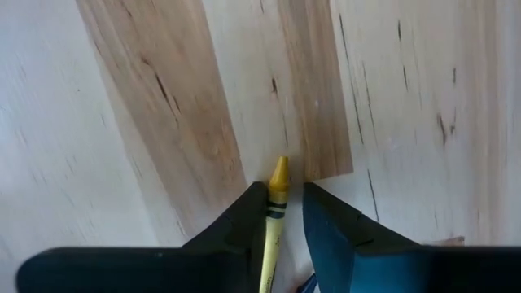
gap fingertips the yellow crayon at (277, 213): 1 centimetre
